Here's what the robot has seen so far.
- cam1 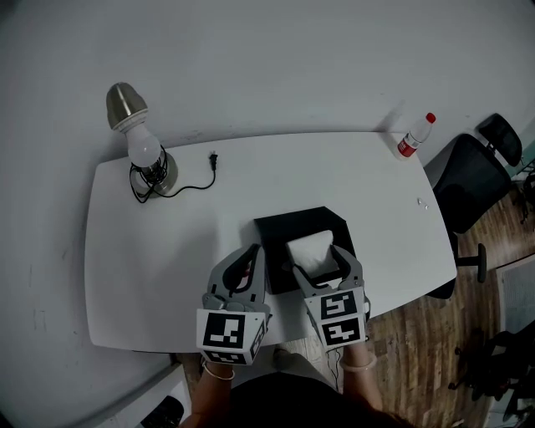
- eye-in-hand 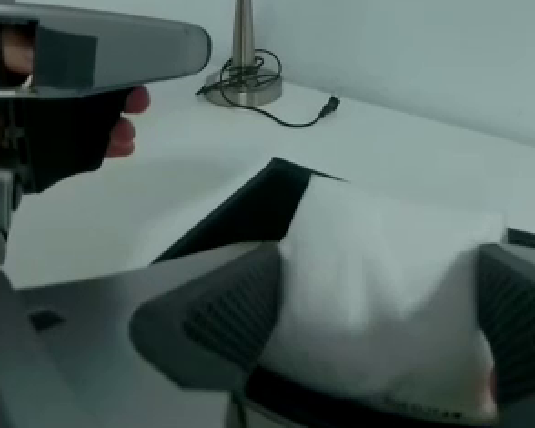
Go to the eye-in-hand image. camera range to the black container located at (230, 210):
0.18m
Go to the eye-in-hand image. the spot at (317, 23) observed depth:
0.46m
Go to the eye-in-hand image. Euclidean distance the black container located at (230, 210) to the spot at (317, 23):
0.48m
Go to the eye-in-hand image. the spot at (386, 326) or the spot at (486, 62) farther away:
the spot at (486, 62)
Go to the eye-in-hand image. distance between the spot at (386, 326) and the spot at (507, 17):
0.47m
